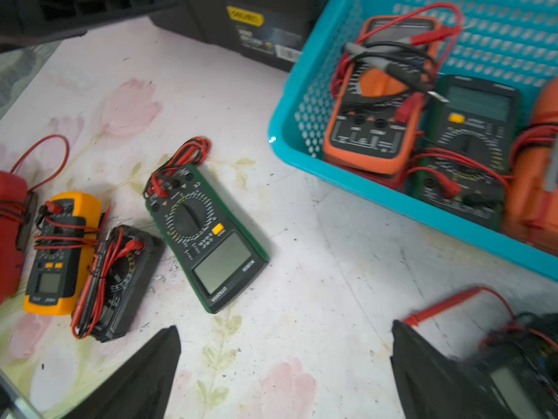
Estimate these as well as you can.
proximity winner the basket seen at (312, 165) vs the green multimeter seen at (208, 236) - the basket
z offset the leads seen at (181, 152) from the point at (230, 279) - 7.8 cm
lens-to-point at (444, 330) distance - 23.8 cm
